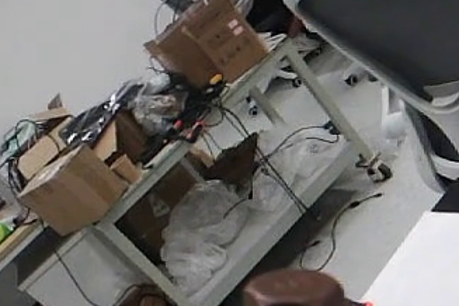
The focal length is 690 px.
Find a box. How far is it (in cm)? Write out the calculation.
Pixel: (76, 190)
Opposite edges: (43, 221), (102, 162)
Apparent size = sqrt((102 - 43)^2 + (221 - 162)^2) = 83 px
Physical size ≈ 29.4 cm
Distance = focal length * physical size / apparent size = 690 * 29.4 / 83 = 244.4 cm
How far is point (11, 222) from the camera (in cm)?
290.9
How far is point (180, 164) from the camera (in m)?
2.920
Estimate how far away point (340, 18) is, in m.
1.335
